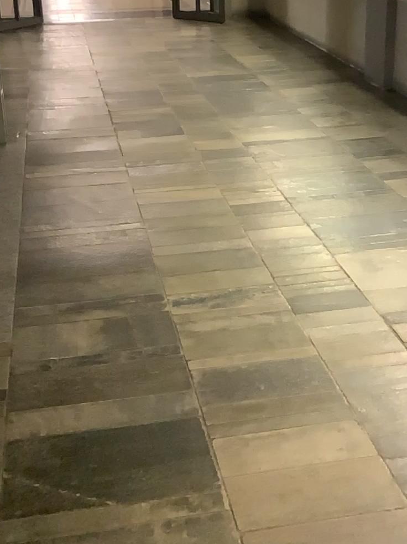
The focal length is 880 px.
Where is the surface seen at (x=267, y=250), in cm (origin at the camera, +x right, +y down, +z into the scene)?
(28, -9, 389)

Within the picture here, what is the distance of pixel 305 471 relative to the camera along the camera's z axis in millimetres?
2457

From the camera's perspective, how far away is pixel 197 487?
7.92 ft

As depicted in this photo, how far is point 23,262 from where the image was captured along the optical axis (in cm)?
385

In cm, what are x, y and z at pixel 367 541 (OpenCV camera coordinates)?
(40, 65, 220)

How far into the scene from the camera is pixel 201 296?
11.5 ft

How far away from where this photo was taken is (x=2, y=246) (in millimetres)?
4025

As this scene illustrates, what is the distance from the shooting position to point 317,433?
2.62 meters

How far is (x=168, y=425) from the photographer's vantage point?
8.83ft

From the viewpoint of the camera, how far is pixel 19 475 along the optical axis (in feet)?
8.14

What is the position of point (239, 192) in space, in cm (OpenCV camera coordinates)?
(18, -41, 458)

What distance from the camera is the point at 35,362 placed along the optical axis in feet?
10.0
